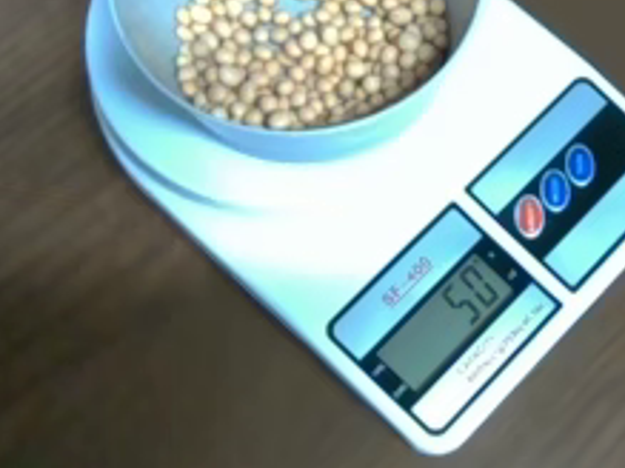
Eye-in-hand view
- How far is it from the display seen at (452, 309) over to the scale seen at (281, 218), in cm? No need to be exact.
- Around 7 cm.
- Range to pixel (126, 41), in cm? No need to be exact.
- Around 30 cm.
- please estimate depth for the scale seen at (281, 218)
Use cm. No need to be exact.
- Around 34 cm.
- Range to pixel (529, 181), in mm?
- Around 344 mm.
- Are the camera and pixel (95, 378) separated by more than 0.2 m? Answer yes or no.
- Yes.
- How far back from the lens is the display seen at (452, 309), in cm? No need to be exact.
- Around 33 cm.
